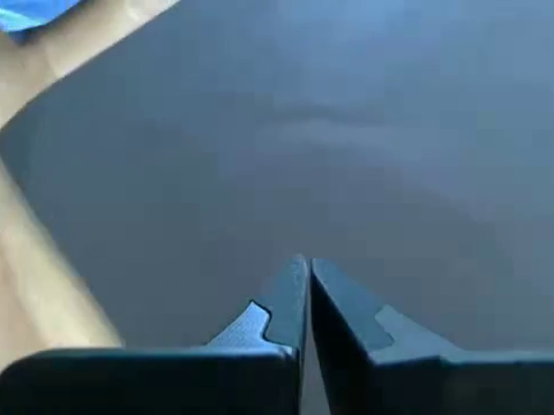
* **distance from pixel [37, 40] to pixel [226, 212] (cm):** 14.5
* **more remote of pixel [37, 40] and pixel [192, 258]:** pixel [37, 40]
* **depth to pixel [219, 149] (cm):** 16.5
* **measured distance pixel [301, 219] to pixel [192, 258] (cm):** 4.7
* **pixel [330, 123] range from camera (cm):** 16.5
